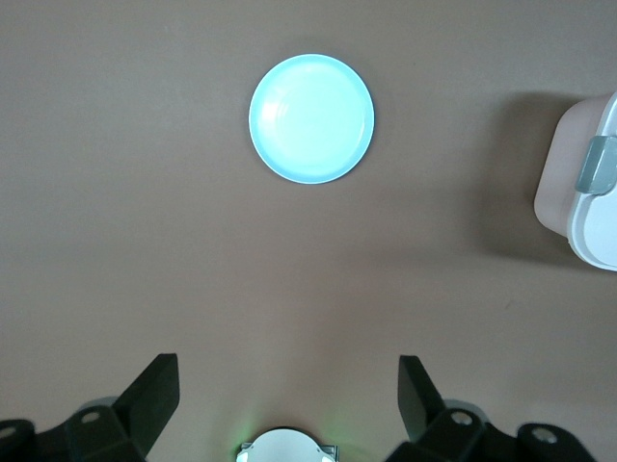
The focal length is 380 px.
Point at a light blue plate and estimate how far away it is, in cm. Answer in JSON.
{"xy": [311, 115], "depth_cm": 55.4}
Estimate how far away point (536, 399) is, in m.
0.670
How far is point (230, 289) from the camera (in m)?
0.638
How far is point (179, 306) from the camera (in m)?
0.649
